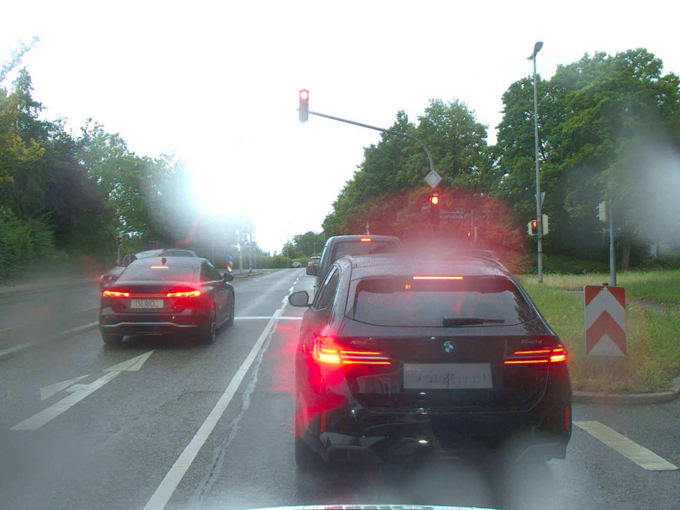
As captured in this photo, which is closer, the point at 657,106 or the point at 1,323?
the point at 1,323

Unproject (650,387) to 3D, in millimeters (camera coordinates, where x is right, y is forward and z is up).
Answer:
(3281, 7239, -1337)

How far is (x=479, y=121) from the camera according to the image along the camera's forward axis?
61.4 meters

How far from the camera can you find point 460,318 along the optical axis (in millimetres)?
4163

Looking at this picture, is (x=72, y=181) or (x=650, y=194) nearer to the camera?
(x=650, y=194)

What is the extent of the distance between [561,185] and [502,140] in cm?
554

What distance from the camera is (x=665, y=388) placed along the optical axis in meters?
7.29

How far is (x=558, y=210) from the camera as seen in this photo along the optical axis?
48.2 meters

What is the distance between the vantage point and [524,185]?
50168 mm

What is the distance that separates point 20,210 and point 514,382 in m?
36.9

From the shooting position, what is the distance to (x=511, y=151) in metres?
50.7

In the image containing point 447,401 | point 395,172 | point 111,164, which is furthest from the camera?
point 111,164

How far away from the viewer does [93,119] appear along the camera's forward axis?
2938 inches

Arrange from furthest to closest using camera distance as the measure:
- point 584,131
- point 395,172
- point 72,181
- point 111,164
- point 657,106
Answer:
point 111,164 → point 395,172 → point 657,106 → point 584,131 → point 72,181

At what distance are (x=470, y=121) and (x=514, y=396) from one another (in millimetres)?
57990

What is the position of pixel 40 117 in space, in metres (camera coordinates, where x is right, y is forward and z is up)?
(-16.91, 38.76, 7.38)

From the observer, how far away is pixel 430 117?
6104cm

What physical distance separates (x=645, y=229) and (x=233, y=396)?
16860 mm

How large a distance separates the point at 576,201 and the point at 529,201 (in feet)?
14.9

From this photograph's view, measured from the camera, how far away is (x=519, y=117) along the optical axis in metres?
49.7

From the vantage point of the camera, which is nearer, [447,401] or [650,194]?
[447,401]

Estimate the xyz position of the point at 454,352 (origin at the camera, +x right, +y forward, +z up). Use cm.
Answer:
(69, 415, -56)

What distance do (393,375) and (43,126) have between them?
37869 millimetres
